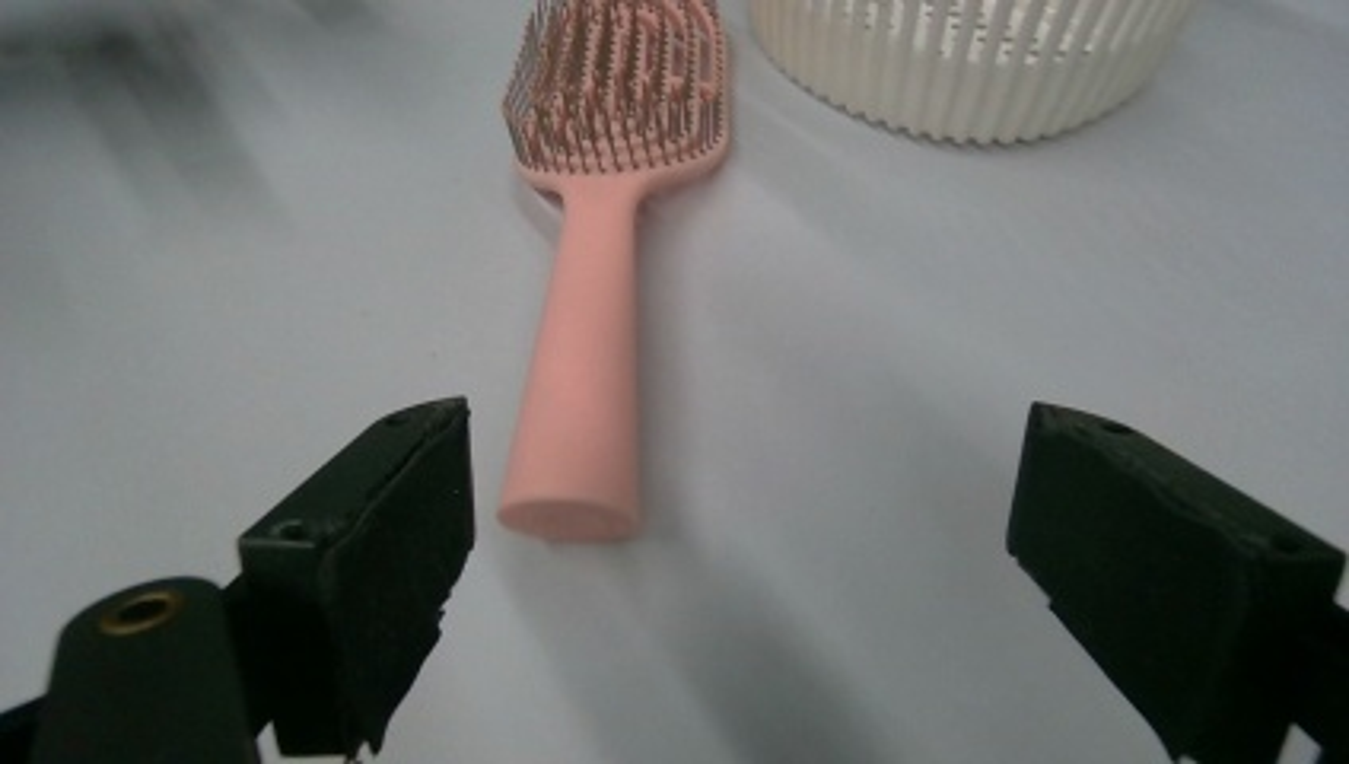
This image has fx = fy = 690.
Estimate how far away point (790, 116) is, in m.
0.24
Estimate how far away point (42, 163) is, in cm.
26.3
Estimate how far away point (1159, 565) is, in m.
0.07
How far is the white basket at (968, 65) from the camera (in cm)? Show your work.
True size: about 11.6 cm
Edge pixels: (781, 73), (1153, 73)
Size in the image = 1153 - 781 = 372 px
Depth = focal length * true size / size in the image = 690 * 11.6 / 372 = 21.5 cm
